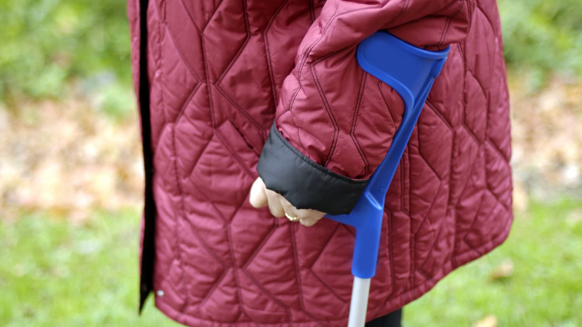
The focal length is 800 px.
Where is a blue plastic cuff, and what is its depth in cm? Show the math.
Pixel: (414, 94)
Opposite edges: (360, 277), (407, 43)
Size in pixels = √((407 - 360)² + (277 - 43)²) = 239 px
Real size ≈ 29.2 cm
Depth = focal length × real size / size in pixels = 800 × 29.2 / 239 = 97.7 cm
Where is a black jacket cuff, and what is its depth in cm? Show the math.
Pixel: (305, 179)
Opposite edges: (261, 153), (353, 205)
Size in pixels = √((353 - 261)² + (205 - 153)²) = 106 px
Real size ≈ 12.9 cm
Depth = focal length × real size / size in pixels = 800 × 12.9 / 106 = 97.4 cm
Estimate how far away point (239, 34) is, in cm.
102.5
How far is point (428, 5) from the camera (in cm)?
91.0
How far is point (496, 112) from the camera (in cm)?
121.2
